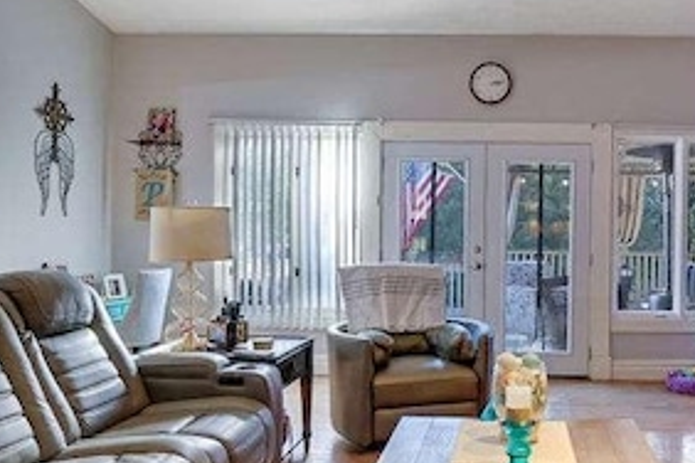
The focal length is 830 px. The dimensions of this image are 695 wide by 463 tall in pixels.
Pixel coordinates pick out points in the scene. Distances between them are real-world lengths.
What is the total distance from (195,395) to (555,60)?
4036 mm

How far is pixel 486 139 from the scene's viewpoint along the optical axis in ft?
21.5

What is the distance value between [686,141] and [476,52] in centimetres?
184

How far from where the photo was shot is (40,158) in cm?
631

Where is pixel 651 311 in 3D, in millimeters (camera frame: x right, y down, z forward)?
(2474, 657, 6415)

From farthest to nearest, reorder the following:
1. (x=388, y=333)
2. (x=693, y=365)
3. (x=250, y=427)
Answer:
(x=693, y=365) → (x=388, y=333) → (x=250, y=427)

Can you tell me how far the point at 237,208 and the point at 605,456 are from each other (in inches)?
186

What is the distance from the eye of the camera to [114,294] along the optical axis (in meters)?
6.91

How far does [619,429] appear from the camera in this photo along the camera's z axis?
307 cm

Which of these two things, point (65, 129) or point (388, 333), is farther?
point (65, 129)

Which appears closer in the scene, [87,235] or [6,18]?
[6,18]

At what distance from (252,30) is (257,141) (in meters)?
0.89

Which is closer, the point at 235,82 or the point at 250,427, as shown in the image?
the point at 250,427

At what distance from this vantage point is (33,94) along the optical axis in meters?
6.22

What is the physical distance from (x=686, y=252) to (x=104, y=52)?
495 cm

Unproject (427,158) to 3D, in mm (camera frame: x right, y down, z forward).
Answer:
(665, -591, 6707)

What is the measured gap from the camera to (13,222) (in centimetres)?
604

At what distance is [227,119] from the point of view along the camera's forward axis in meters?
7.02

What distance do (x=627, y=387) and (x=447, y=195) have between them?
2096mm

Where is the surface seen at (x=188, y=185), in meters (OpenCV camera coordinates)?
(-1.25, -0.38, 7.17)

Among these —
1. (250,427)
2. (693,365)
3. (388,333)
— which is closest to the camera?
(250,427)

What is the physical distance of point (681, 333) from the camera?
6.32 m

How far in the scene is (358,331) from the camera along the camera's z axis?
16.6 ft
